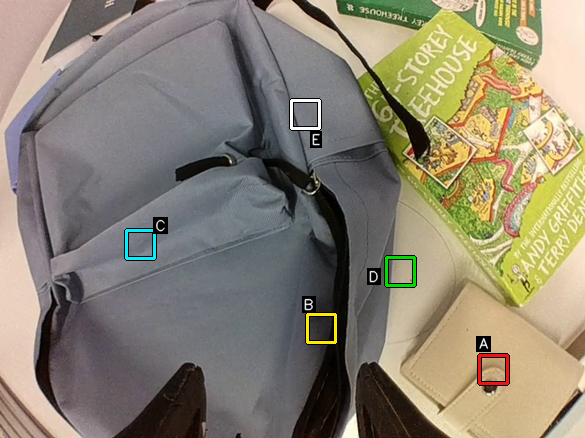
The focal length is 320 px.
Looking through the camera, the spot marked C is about two hundred twelve millimetres away.
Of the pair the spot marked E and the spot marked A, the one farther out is the spot marked E.
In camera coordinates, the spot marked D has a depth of two hundred five millimetres.
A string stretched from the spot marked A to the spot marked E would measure two hundred two millimetres.
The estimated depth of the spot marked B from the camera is one hundred eighty-one millimetres.
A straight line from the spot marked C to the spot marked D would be one hundred eighty-five millimetres long.
